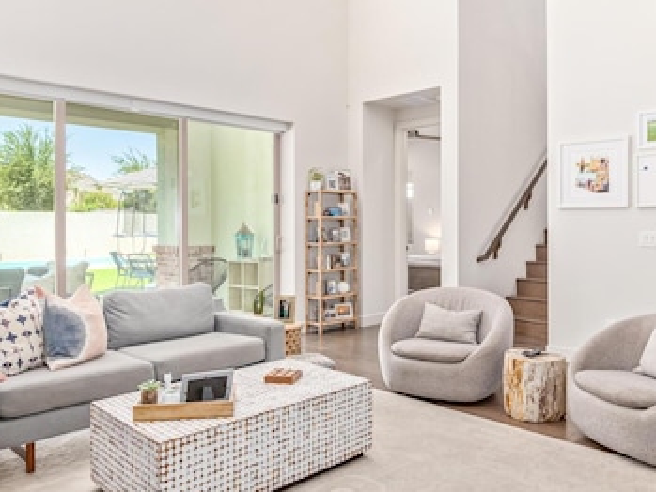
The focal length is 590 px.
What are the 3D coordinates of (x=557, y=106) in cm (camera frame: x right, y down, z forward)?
(206, -125, 512)

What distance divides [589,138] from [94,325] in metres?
4.08

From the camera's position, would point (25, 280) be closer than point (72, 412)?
No

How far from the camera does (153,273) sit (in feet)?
19.1

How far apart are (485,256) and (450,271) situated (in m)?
0.46

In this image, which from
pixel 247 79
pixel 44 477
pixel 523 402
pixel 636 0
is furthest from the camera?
pixel 247 79

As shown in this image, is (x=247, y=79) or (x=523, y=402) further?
(x=247, y=79)

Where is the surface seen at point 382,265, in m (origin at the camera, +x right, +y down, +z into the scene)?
(0.68, 0.23, 7.21)

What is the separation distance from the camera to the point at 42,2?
4.76 metres

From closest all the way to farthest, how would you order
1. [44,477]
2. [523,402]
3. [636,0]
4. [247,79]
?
[44,477]
[523,402]
[636,0]
[247,79]

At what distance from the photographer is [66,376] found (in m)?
3.28

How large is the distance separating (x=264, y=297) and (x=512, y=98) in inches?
144

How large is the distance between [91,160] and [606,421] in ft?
14.8

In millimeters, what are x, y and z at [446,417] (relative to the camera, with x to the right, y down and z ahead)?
(752, 1075, 3724)

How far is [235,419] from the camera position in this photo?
2552 mm

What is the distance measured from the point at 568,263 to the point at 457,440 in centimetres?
240

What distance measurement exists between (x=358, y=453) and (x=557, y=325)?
2.89 m

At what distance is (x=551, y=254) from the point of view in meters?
5.18

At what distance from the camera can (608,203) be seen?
4764 mm

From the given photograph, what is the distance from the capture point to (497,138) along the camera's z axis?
651cm

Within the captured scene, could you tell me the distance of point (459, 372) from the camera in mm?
3921

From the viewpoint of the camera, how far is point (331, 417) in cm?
292

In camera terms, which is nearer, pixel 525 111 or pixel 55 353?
pixel 55 353
